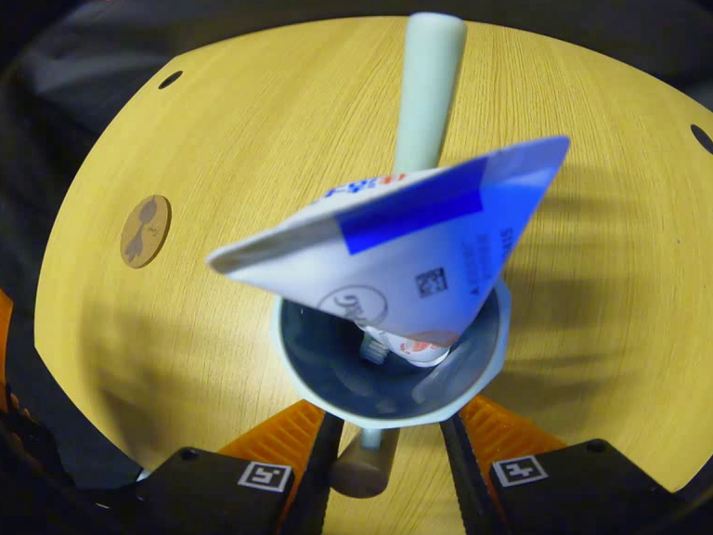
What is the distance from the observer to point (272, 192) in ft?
0.757

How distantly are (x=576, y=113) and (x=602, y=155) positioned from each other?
0.058 metres

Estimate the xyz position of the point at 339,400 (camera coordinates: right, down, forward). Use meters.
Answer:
(-0.007, 0.051, 0.091)

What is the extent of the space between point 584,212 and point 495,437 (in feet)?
0.623

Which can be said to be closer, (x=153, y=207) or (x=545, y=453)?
(x=545, y=453)

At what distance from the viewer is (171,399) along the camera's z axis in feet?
0.690

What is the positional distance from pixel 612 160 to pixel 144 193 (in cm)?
48.6

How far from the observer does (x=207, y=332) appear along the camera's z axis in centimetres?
21.6

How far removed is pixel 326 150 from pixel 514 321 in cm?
20.7

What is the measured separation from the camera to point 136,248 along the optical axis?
24.9 centimetres

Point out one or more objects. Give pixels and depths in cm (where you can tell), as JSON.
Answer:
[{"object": "coaster", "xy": [145, 230], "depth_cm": 25.1}, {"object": "pale toothbrush", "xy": [430, 89], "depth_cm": 5.4}, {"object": "pale green cup", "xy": [388, 391]}]

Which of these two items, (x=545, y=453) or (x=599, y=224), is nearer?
(x=545, y=453)

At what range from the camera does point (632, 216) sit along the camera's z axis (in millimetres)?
157

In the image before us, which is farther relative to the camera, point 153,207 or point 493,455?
point 153,207

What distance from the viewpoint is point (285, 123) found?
9.80 inches

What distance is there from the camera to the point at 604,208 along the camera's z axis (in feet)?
0.542

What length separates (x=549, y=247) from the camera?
171 mm

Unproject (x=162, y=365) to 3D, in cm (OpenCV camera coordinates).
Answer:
(-18.5, 10.3, 21.9)
